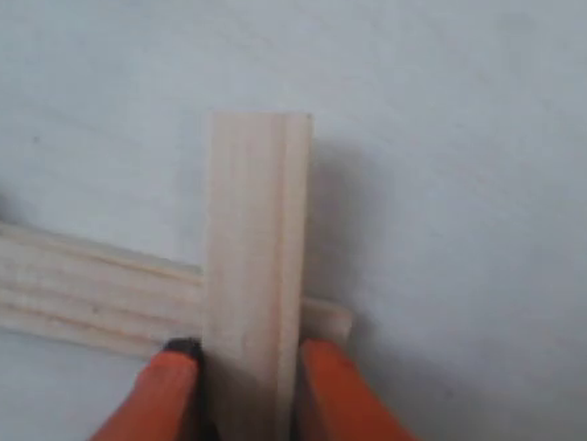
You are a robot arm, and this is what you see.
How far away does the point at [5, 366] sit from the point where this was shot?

Its depth is about 0.120m.

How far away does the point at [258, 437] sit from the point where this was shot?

Its depth is about 0.098m.

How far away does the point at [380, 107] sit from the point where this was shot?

Its depth is about 0.133m.

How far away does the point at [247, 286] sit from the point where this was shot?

Its depth is about 0.104m.

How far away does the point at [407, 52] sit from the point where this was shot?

Its depth is about 0.134m.

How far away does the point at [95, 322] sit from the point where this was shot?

Its depth is about 0.121m.

